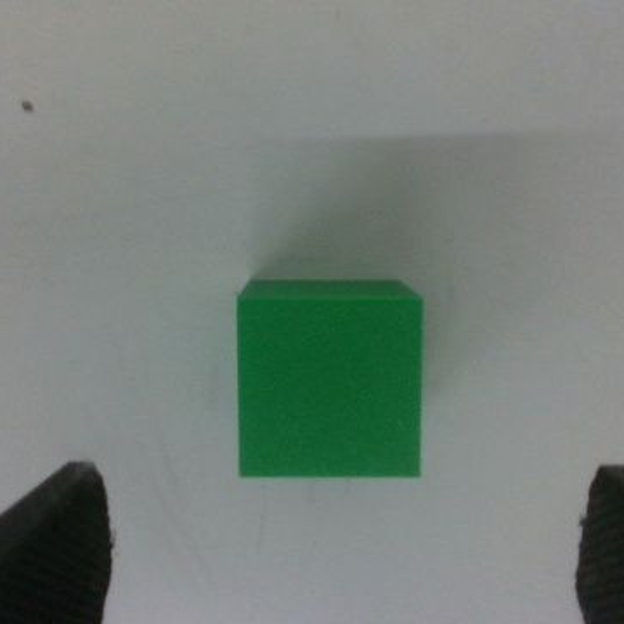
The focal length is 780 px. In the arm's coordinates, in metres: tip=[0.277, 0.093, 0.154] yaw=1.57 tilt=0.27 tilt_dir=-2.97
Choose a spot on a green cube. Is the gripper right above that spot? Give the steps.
Green cube: at (328, 380)
Spot straight below the gripper: (344, 405)
Gap right in the image ≈ -0.004 m
Gap up in the image ≈ 0.007 m
Image right, in the arm's axes = (cos(yaw), sin(yaw)) = (cos(1.57), sin(1.57)) = (0.001, 1.000)
Image up, in the arm's axes = (-sin(yaw), cos(yaw)) = (-1.000, 0.001)
Move = gap right × image right + gap up × image up = -0.004 × (0.001, 1.000) + 0.007 × (-1.000, 0.001) = (-0.007, -0.004) m
Goal = tip + move = (0.277, 0.093) + (-0.007, -0.004) = (0.270, 0.089) m
Length of the move = √((-0.007)² + (-0.004)²) = 0.008 m
Lined up (within 0.02 m)? 0.008 < 0.02, so yes
